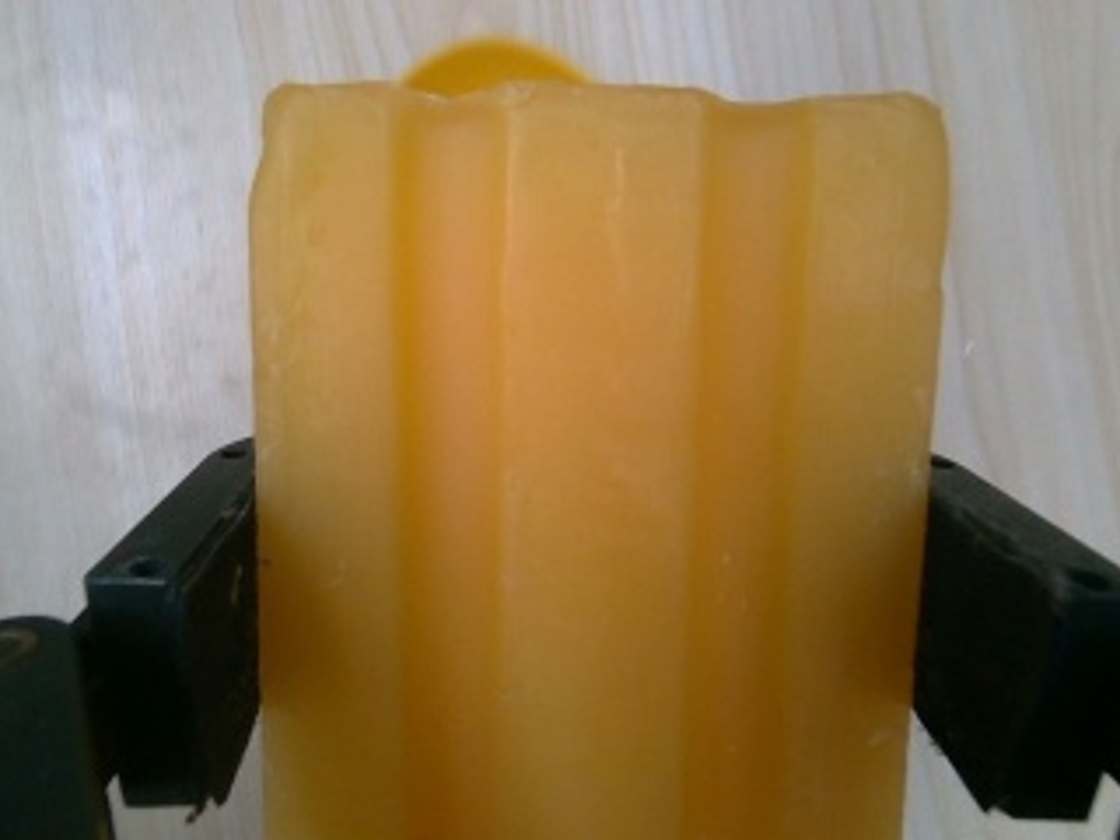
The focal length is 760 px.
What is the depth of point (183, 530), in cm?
7.3
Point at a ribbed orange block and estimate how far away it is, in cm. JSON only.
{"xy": [596, 460], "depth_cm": 7.1}
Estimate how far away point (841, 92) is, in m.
0.21
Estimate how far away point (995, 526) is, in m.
0.07
